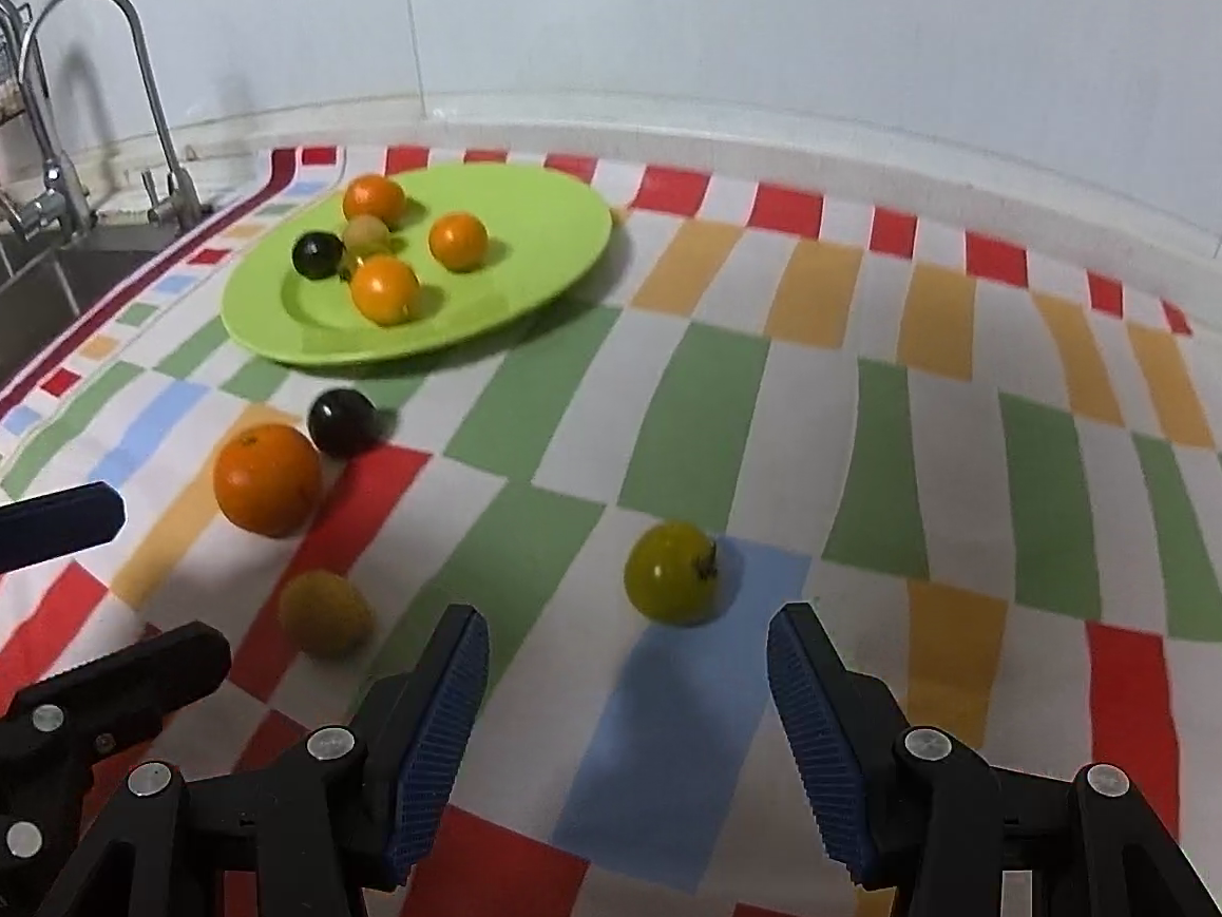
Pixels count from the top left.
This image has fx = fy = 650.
greater camera distance (the white backsplash, the small tan fruit at pixel <324, 611>) ... the white backsplash
the dark round fruit at pixel <341, 422> or the green plate farther away ... the green plate
true distance the small tan fruit at pixel <324, 611> to the yellow-green tomato at pixel <672, 571> ... 3.9 inches
the yellow-green tomato span across ... 1.0 inches
the green plate at pixel <543, 256> to the dark round fruit at pixel <341, 422> straight line ... 5.7 inches
